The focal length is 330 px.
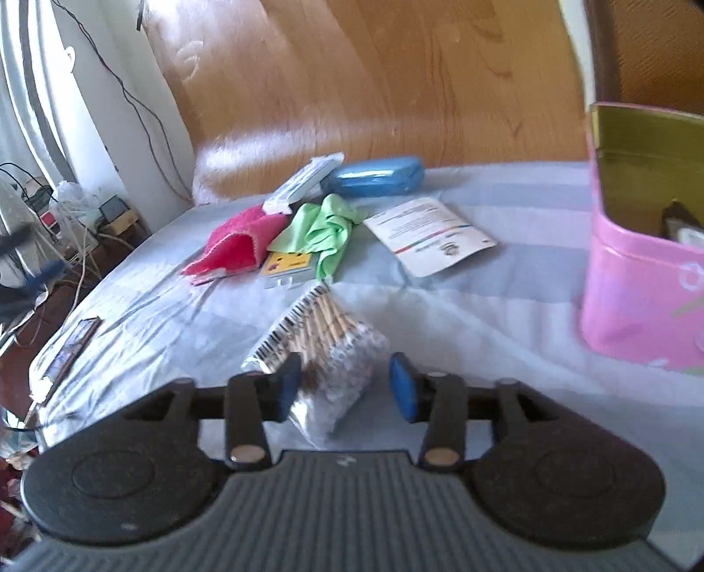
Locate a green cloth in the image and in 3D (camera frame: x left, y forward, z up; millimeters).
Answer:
(325,229), at (22, 263, 49)

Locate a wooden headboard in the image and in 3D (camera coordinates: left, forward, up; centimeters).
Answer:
(374,79), at (-2.7, 34.3, 26.0)

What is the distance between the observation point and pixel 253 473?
0.171 feet

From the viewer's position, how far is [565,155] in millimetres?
292

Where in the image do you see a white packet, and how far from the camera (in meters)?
(304,182), 0.343 meters

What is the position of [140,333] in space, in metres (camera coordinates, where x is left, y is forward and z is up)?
(0.240, 0.309, -0.050)

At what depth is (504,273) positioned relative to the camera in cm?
19.4

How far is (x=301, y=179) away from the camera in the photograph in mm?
359

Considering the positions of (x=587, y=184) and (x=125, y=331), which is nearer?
(x=587, y=184)

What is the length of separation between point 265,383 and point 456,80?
14.48 inches

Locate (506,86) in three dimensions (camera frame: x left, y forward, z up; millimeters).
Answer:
(-169, 279, 225)

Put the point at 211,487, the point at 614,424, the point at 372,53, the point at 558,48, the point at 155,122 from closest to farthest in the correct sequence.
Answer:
the point at 211,487
the point at 614,424
the point at 558,48
the point at 372,53
the point at 155,122

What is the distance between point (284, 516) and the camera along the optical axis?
0.041 metres

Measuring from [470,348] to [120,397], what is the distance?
298 millimetres

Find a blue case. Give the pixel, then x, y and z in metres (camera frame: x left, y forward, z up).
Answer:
(378, 175), at (-0.026, 0.320, 0.117)

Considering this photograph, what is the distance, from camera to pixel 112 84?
550 mm

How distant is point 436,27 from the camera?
264mm

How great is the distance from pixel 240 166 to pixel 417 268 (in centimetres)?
46.3

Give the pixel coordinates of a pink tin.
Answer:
(637, 290)

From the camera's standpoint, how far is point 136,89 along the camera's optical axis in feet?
1.901

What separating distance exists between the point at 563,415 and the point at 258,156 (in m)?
0.562

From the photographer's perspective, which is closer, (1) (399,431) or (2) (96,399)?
(1) (399,431)

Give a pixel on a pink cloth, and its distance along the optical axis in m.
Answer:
(237, 242), 0.297 m
